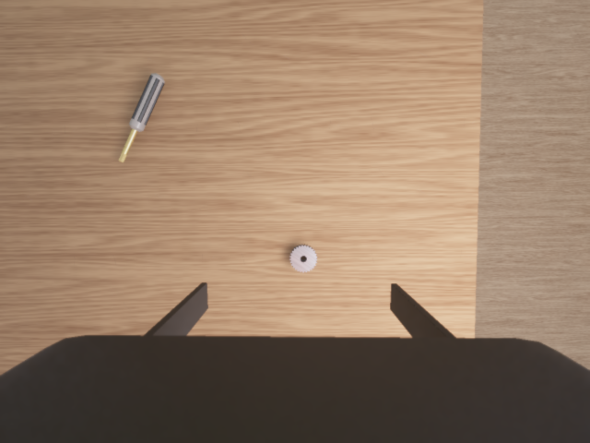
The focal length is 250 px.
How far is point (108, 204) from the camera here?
0.303 meters

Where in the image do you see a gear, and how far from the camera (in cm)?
(306, 262), 29.2 cm

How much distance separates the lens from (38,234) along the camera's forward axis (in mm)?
306

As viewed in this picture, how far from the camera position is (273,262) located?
12.05 inches

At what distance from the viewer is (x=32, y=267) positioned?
308 millimetres

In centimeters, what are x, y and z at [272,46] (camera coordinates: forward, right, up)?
(29.1, -2.7, 20.6)

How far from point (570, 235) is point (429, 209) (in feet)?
4.940

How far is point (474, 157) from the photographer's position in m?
0.297

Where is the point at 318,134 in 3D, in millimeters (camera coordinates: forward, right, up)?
(296, 28, 105)

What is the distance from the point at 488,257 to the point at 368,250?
1273mm

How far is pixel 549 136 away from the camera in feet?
3.900

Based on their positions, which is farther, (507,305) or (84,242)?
(507,305)

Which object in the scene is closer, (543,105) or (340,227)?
(340,227)

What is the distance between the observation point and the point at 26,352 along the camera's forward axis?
31.5cm

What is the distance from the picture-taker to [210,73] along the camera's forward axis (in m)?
0.293

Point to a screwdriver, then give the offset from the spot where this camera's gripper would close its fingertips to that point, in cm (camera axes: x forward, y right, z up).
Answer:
[144,110], offset (14.5, -17.4, 16.8)

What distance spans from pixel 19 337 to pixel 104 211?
19.7 cm

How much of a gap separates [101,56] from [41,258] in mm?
257
